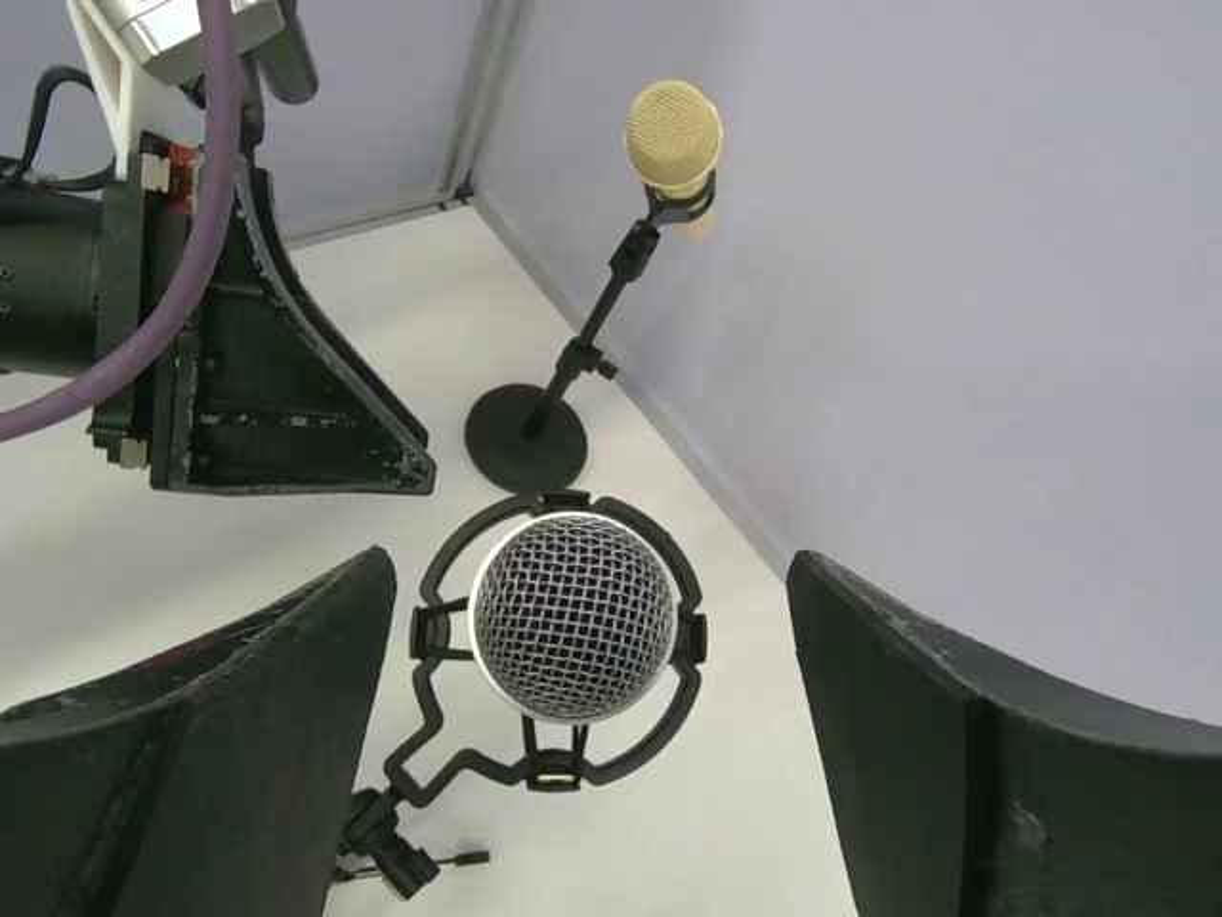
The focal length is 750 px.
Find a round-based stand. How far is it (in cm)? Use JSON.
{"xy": [520, 463], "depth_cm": 66.1}
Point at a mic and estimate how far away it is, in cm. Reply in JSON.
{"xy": [673, 138], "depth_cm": 35.8}
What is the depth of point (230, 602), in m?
0.527
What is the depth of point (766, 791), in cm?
60.7
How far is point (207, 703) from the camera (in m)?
0.078
